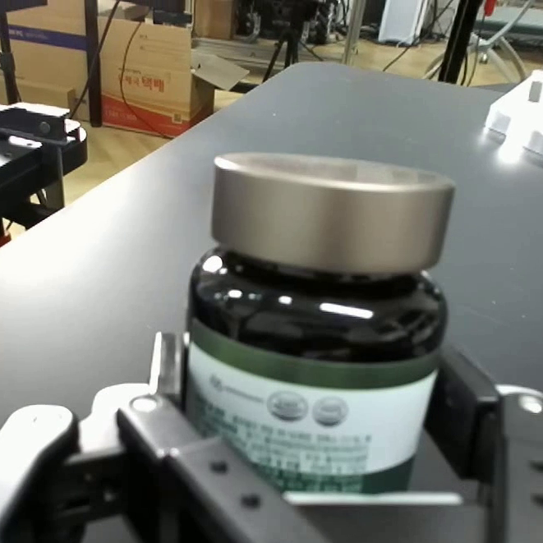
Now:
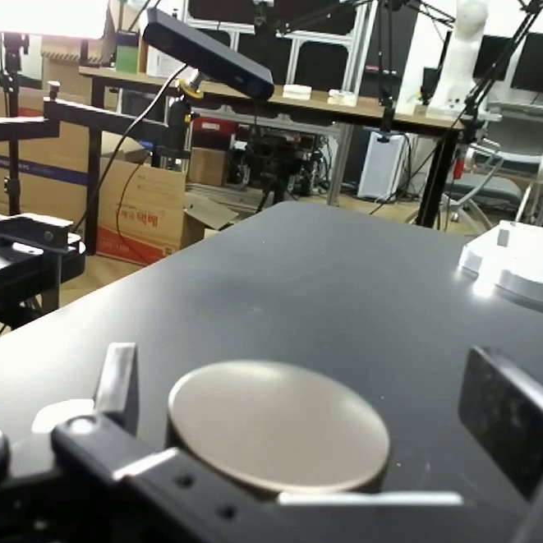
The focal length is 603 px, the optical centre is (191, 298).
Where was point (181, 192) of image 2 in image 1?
[188, 51]
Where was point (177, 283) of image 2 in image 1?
[190, 168]
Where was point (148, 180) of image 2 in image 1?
[151, 39]
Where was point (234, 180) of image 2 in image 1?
[244, 31]
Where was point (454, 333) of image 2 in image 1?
[477, 206]
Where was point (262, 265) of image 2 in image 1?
[274, 143]
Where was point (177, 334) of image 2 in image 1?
[187, 229]
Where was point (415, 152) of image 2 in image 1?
out of view
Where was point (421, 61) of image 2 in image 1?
out of view
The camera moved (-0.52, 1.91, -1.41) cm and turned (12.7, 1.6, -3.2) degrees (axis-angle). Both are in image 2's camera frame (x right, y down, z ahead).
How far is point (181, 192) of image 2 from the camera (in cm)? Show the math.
Match in image 1: (188, 51)
Lens distortion: small
With the camera's turn undone = (188, 51) rotated by (-12.7, -1.6, 3.2) degrees = (181, 196)
Shift in y = 196 - 192 = 4 px, too small to triangulate
Depth ≈ 263.9 cm
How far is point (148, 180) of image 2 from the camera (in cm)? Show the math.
Match in image 1: (151, 39)
Lens distortion: small
With the camera's turn undone = (151, 39) rotated by (-12.7, -1.6, 3.2) degrees = (147, 183)
Shift in y = 183 - 180 = 3 px, too small to triangulate
Depth ≈ 266.7 cm
